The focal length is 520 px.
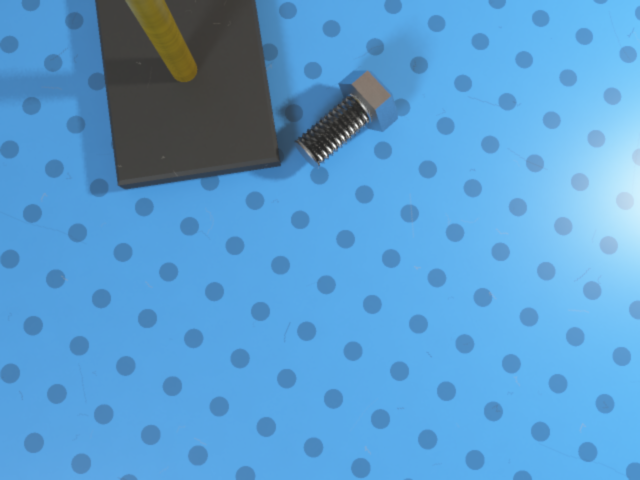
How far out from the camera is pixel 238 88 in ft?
0.92

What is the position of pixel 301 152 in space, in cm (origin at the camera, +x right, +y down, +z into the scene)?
(-1.0, -4.7, 28.0)

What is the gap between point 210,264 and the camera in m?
0.29

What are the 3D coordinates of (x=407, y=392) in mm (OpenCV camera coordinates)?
(47, 82, 281)

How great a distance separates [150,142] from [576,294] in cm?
24.7

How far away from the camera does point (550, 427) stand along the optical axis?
0.921ft

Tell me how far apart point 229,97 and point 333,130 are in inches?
2.35

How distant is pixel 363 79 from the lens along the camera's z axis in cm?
26.6

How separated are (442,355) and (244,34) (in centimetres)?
20.6

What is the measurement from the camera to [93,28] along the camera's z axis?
11.73 inches

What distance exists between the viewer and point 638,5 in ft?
1.00

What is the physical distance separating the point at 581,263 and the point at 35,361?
0.995ft

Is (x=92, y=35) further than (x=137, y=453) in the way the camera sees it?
Yes

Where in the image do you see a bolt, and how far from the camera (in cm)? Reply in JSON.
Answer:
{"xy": [349, 117], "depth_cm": 27.2}

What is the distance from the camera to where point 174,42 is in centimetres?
24.1

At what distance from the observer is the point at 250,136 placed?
27.8 centimetres

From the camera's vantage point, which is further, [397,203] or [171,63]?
[397,203]
